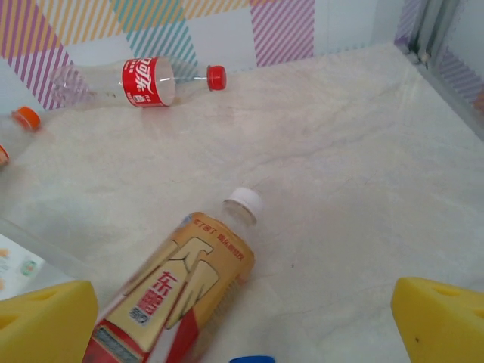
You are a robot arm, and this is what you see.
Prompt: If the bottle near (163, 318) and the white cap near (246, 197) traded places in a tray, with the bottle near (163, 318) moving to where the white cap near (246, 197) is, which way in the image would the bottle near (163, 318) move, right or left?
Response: Right

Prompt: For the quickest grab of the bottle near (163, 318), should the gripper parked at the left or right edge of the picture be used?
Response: Left

